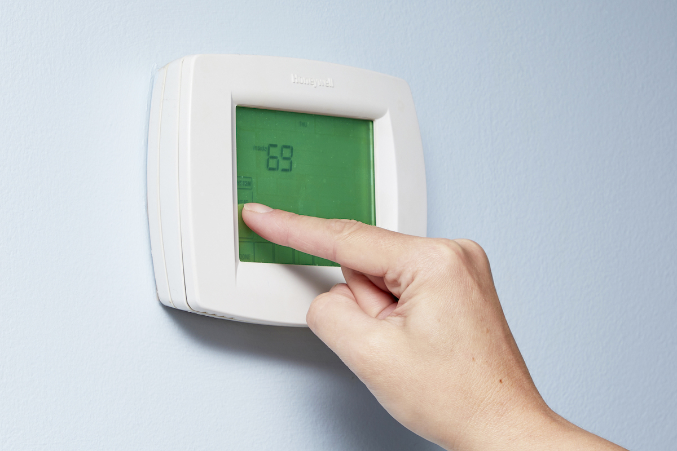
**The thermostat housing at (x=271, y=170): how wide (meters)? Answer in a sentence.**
My estimate is 0.133 metres.

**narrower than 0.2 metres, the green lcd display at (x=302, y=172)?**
Yep

